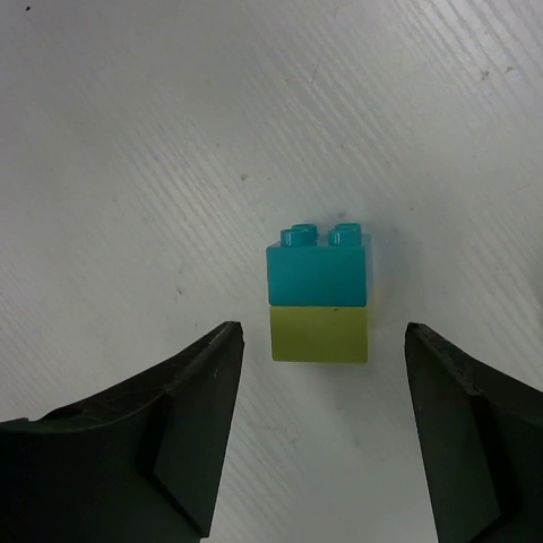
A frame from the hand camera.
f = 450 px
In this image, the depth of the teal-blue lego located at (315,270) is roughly 13.9 cm.
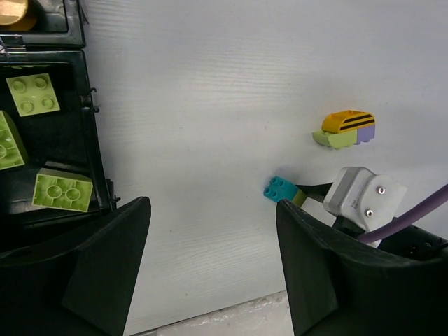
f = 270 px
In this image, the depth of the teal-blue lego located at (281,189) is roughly 34.7 cm.
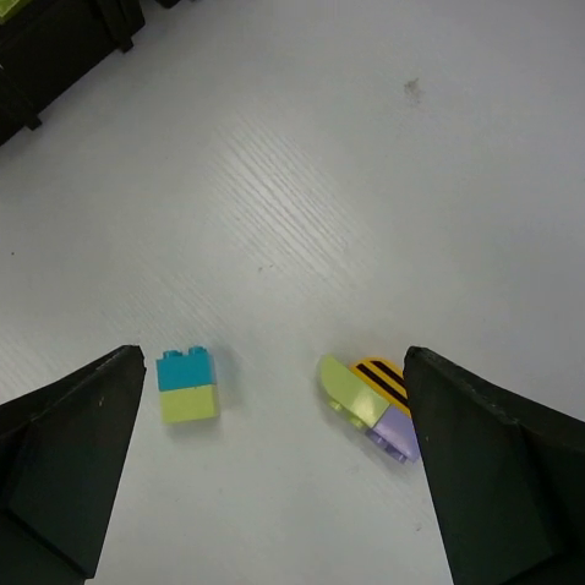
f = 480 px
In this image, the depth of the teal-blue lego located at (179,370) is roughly 28.7 cm.
